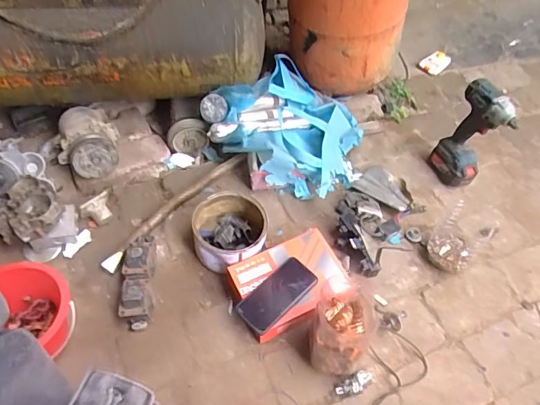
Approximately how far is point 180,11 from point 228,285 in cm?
58.2

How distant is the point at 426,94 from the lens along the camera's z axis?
1378 mm

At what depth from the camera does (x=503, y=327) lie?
2.863ft

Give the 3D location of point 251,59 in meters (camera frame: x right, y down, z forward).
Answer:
(-0.042, -0.329, 1.007)

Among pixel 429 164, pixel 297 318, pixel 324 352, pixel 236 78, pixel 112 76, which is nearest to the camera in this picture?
pixel 324 352

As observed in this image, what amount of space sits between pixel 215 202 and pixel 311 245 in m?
0.228

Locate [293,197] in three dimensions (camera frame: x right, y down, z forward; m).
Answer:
(0.056, -0.013, 1.068)

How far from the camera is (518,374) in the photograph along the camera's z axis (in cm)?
82.1

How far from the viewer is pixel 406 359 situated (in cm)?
83.7

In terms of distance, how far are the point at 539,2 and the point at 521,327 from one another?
1445mm

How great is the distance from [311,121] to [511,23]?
3.324ft

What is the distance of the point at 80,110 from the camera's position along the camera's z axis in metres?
1.034

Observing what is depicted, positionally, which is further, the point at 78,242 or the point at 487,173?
the point at 487,173

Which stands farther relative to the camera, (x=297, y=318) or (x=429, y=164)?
(x=429, y=164)

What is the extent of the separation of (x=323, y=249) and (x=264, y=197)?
231 millimetres

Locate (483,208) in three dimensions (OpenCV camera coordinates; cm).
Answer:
(51.8, 1.4, 106.7)

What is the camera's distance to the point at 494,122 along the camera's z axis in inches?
37.88

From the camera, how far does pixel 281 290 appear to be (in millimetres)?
842

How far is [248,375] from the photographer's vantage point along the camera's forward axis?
31.70 inches

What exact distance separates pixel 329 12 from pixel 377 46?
0.156 m

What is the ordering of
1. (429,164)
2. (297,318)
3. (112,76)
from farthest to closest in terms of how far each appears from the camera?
(429,164), (112,76), (297,318)

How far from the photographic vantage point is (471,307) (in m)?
0.897

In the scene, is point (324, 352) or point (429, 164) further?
point (429, 164)
